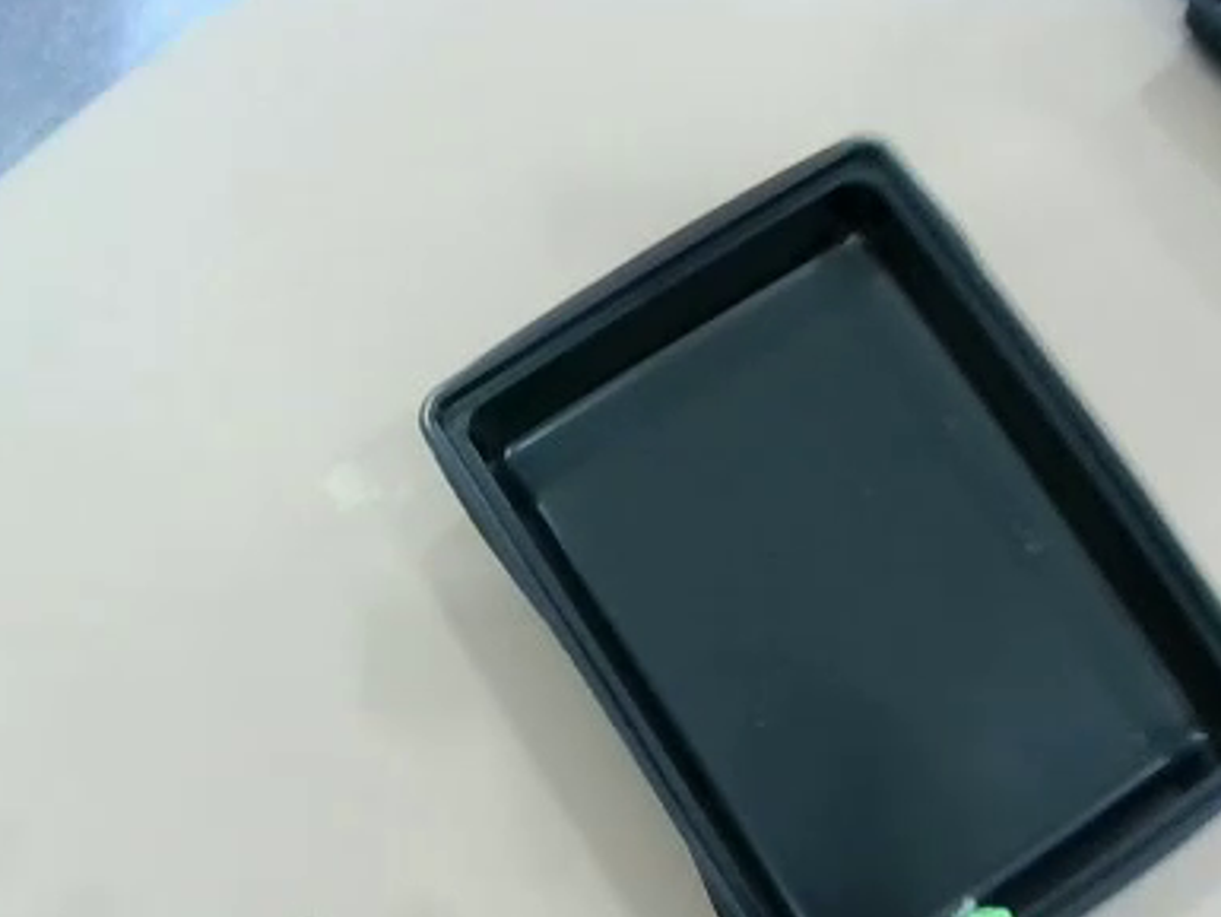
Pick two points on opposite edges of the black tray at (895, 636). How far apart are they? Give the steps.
Real size ≈ 13.3 cm
Edge pixels: (626, 737), (1094, 432)
Apparent size = √((1094 − 626)² + (737 − 432)²) = 559 px
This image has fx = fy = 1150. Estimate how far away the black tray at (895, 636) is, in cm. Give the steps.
Distance from the camera = focal length × real size / apparent size = 1150 × 13.3 / 559 = 27.4 cm
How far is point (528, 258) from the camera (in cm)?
31.6
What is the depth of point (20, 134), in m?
1.266
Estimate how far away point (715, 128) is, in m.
0.317
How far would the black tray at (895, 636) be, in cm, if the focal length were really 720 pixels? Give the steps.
Distance from the camera = focal length × real size / apparent size = 720 × 13.3 / 559 = 17.1 cm
